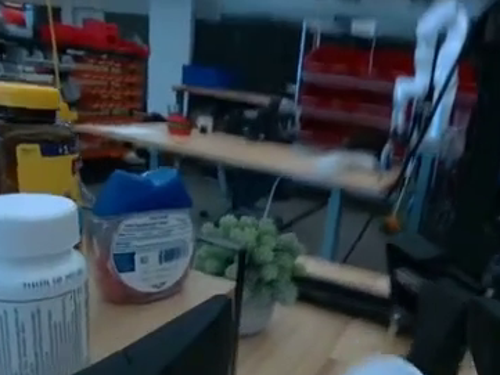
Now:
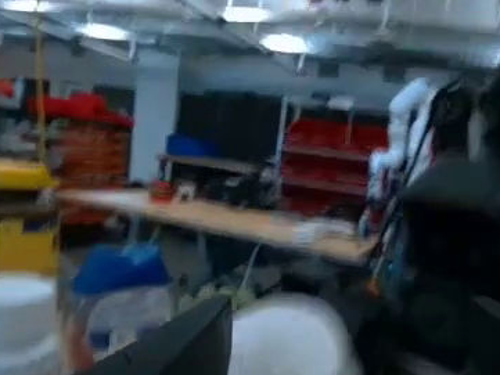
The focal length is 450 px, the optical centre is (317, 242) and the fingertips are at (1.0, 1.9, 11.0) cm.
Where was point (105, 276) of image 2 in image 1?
[126, 197]
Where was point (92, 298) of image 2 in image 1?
[114, 221]
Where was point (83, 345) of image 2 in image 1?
[108, 268]
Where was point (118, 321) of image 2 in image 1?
[141, 243]
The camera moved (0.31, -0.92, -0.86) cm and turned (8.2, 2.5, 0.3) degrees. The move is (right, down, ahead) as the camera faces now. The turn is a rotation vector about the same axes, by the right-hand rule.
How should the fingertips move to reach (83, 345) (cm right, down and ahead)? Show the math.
Same point in image 1: (108, 268)
Lens distortion: small
With the camera's turn undone = (108, 268) rotated by (-8.2, -2.5, -0.3) degrees = (80, 336)
Disparity in y = 336 − 345 = -9 px, too small to triangulate
Depth ≈ 29.8 cm
Right of the camera = (x − centre x) × depth / focal length = (83 − 317) × 29.8 / 450 = -15.5 cm
Down from the camera = (y − centre y) × depth / focal length = (345 − 242) × 29.8 / 450 = 6.8 cm
From the fingertips = (right, down, depth) − fingertips = (-15.5, 6.8, 29.8) − (1.0, 1.9, 11.0) = (-16.5, 4.9, 18.8) cm
Between the fingers? no
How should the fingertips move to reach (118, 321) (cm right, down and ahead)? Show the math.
Same point in image 1: (141, 243)
Lens distortion: small, but the shift is too small to rely on once the turn is undone
Depth ≈ 30.2 cm
Right of the camera = (x − centre x) × depth / focal length = (118 − 317) × 30.2 / 450 = -13.4 cm
Down from the camera = (y − centre y) × depth / focal length = (321 − 242) × 30.2 / 450 = 5.3 cm
From the fingertips = (right, down, depth) − fingertips = (-13.4, 5.3, 30.2) − (1.0, 1.9, 11.0) = (-14.4, 3.4, 19.2) cm
Between the fingers? no
